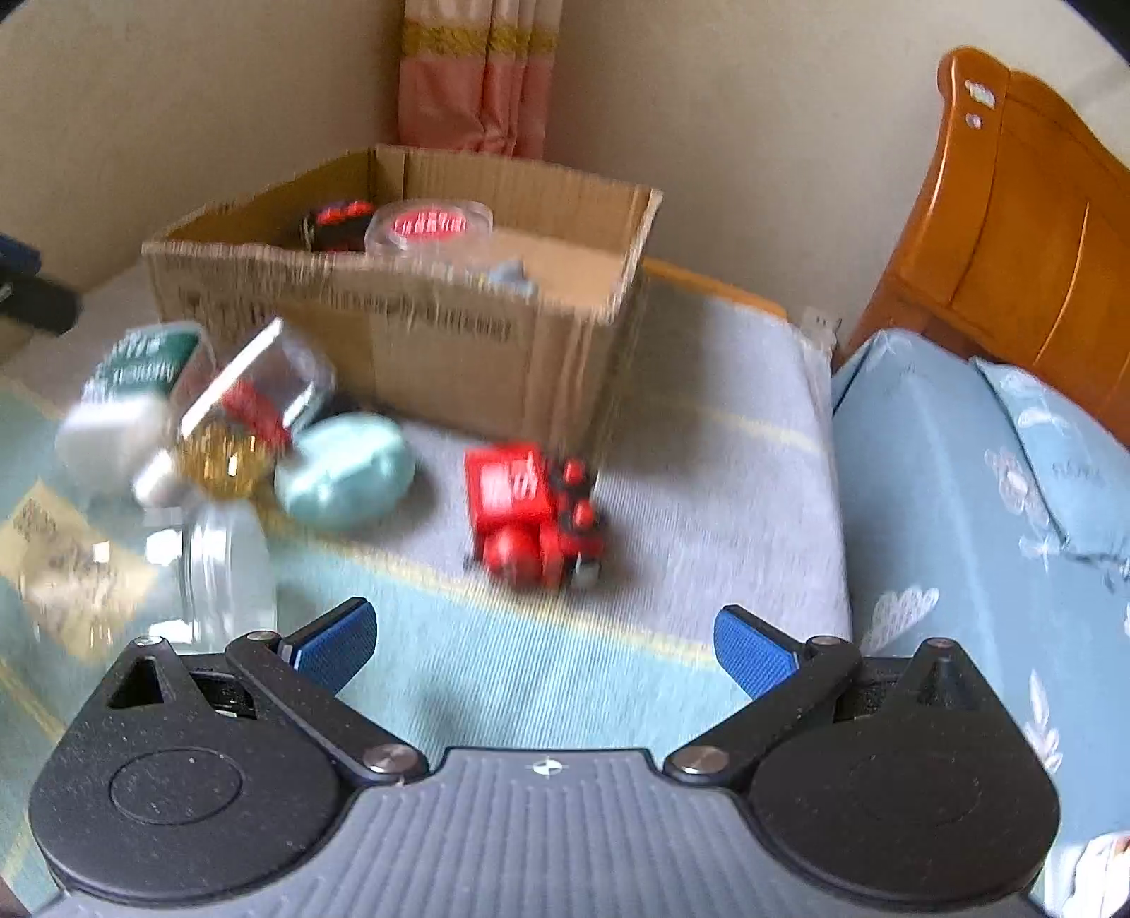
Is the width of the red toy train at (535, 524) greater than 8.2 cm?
nope
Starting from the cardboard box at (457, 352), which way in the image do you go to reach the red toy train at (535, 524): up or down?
down
